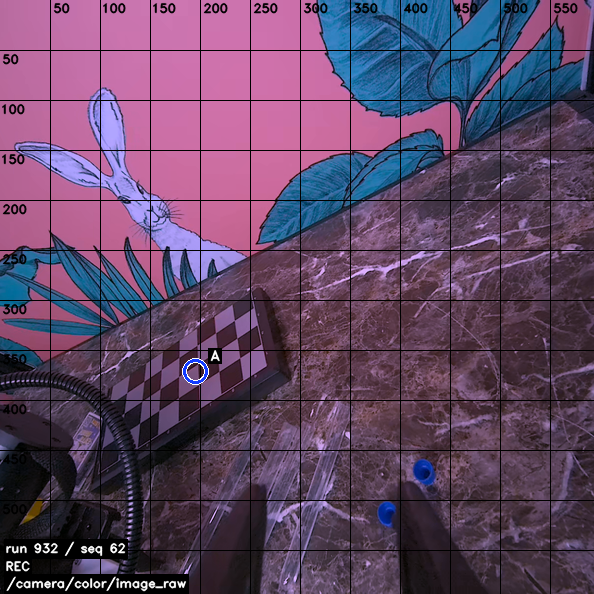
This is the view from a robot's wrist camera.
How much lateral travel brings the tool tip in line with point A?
left by 0.17 m
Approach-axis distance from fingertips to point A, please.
0.29 m
